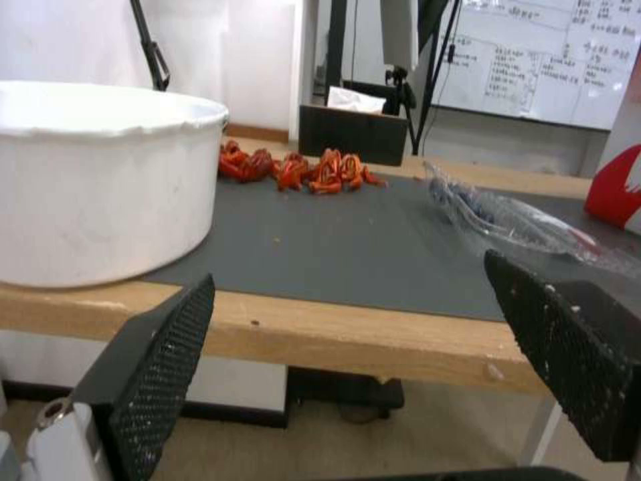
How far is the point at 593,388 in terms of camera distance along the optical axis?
0.073 metres

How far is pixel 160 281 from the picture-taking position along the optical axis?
24.7 cm

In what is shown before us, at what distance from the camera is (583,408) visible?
0.253 ft

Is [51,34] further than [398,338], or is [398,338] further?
[51,34]

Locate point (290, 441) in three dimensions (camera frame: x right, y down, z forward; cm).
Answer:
(-10.4, 52.5, 112.6)

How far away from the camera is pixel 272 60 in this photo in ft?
2.503

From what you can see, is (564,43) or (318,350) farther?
(564,43)

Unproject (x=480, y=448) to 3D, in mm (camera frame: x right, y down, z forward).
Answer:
(585, 571, 1176)

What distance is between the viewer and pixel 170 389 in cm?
8.2

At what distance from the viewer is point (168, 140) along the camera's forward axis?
0.740 ft

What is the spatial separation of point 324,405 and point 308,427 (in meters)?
0.110

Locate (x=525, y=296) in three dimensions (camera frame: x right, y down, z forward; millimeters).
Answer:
(63, 13, 99)

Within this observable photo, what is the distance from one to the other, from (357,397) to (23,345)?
119.4 centimetres

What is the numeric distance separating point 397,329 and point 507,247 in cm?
21.2

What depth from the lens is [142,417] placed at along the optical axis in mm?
71

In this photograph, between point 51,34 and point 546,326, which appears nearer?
point 546,326

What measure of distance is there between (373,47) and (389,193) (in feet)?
7.379

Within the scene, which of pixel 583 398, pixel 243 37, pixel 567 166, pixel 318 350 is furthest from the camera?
pixel 567 166

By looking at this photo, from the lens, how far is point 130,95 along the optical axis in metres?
0.372

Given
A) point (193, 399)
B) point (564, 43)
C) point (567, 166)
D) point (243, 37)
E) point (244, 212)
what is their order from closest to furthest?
point (244, 212)
point (243, 37)
point (193, 399)
point (564, 43)
point (567, 166)

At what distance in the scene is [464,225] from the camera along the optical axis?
40.1cm

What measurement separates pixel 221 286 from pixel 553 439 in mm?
1464

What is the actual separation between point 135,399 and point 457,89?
2.852m
